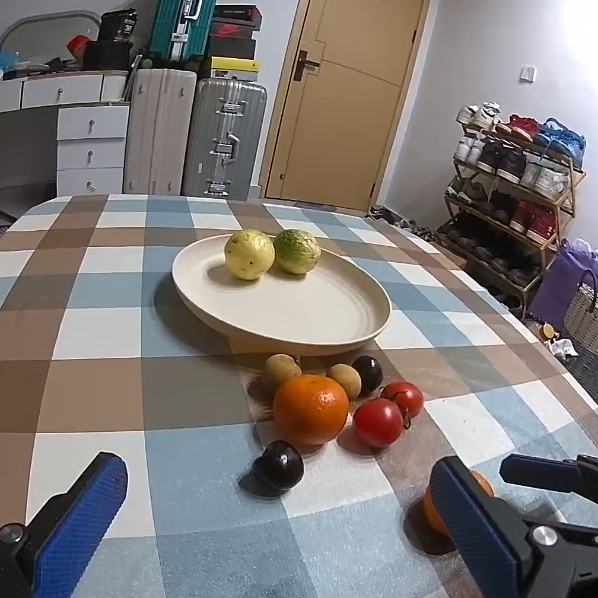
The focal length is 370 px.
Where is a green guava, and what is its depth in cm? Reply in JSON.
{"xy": [298, 252], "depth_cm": 39.8}
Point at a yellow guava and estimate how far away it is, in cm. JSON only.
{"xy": [250, 255], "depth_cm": 36.0}
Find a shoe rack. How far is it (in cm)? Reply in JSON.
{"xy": [514, 181], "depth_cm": 143.2}
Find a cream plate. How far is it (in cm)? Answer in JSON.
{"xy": [288, 317], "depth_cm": 35.3}
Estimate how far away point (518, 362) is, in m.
0.398
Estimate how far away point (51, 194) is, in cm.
191.8
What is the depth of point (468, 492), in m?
0.082
